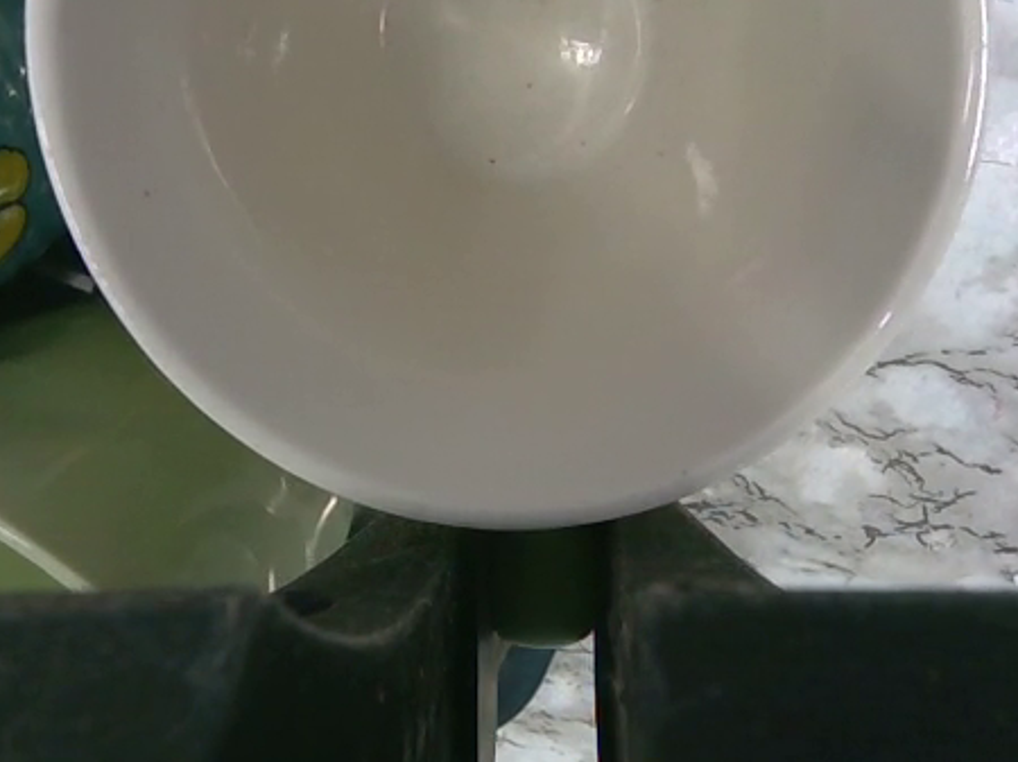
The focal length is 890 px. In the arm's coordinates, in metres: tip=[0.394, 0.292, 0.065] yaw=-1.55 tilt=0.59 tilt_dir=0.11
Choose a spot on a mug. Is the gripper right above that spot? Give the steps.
Mug: pixel (510, 118)
Going straight down, the gripper lands at: (560, 427)
Gap right in the image ≈ -0.004 m
Gap up in the image ≈ 0.051 m
Image right, in the arm's axes = (cos(yaw), sin(yaw)) = (cos(-1.55), sin(-1.55)) = (0.021, -1.000)
Image up, in the arm's axes = (-sin(yaw), cos(yaw)) = (1.000, 0.021)
Move = gap right · image right + gap up · image up = -0.004 · (0.021, -1.000) + 0.051 · (1.000, 0.021) = (0.051, 0.005) m
New position = tip + move = (0.394, 0.292) + (0.051, 0.005) = (0.445, 0.297) m
Distance to move = √(0.051² + 0.005²) = 0.051 m
Lined up (within 0.02 m)? 0.051 ≥ 0.02, so no
